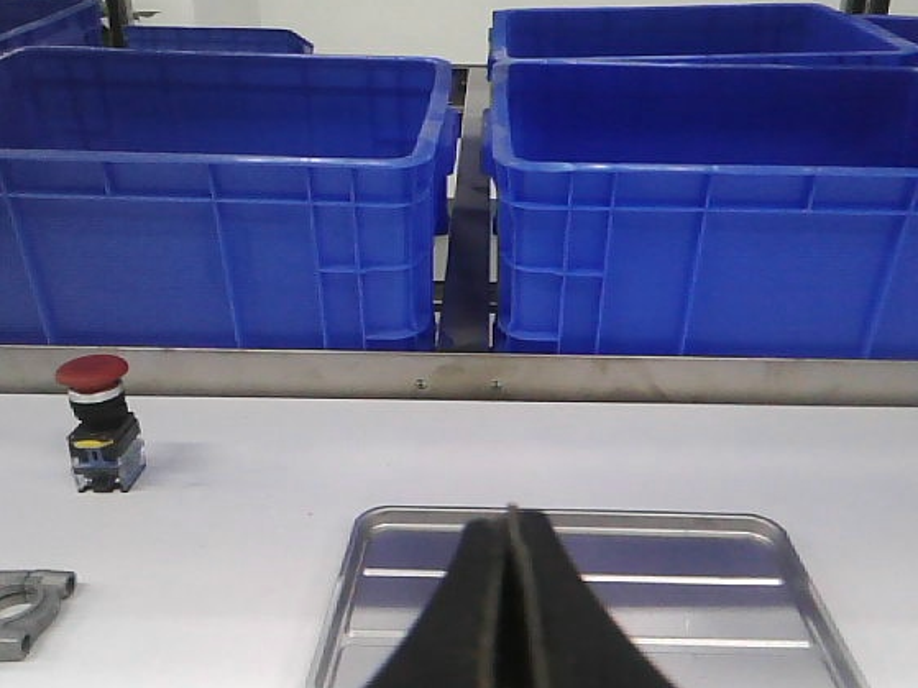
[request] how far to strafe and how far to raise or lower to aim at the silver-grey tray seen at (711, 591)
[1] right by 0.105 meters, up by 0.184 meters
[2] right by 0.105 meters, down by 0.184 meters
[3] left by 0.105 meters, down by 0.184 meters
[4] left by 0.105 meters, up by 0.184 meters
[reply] 2
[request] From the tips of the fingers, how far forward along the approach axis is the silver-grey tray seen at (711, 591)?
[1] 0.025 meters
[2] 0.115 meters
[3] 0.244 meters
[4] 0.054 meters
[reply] 3
